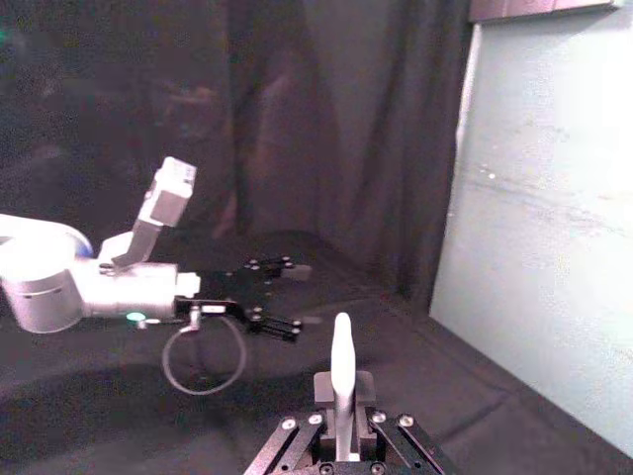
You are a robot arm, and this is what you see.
how about pixel x=211, y=266, is it farther than 40 cm from the camera
(yes/no)
yes

How far is pixel x=31, y=436 from where the picture was taken? Tell me briefly.
Looks like 37.7 cm.

Depth-wise, pixel x=19, y=423 or pixel x=407, y=201: which comes first? Tell me briefly.
Going with pixel x=19, y=423.

Where along the depth axis is pixel x=396, y=263, counting from the camera? Tell me briefly.
I'd say 98.7 cm.

